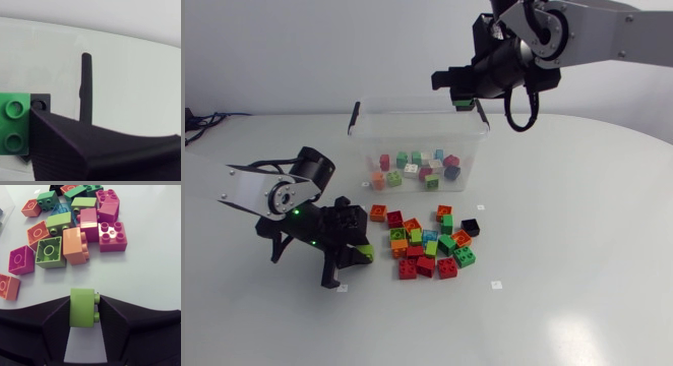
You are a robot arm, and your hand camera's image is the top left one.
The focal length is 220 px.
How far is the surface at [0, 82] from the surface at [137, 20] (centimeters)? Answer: 39.9 cm
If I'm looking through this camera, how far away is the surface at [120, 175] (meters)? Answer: 0.049 m
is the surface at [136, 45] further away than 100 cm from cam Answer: nope
